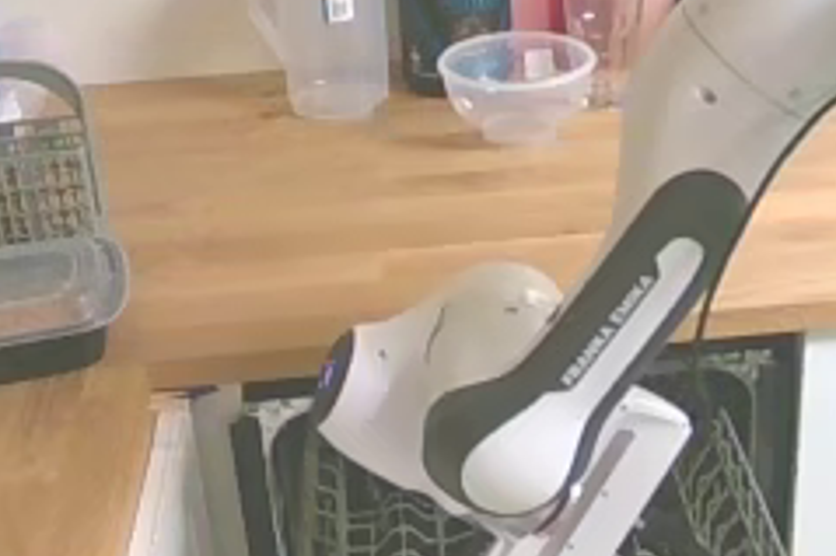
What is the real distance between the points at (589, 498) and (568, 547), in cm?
3.8
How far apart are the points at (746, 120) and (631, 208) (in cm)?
8.0
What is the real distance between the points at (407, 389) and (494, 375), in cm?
10.4
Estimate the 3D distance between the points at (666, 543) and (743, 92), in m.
0.411
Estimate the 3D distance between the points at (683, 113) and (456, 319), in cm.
21.7
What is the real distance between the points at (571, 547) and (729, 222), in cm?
33.5
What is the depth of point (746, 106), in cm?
76.3
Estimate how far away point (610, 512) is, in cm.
98.9
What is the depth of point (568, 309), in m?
0.793
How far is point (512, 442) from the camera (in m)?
0.801
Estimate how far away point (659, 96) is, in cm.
78.3
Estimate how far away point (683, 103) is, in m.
0.772
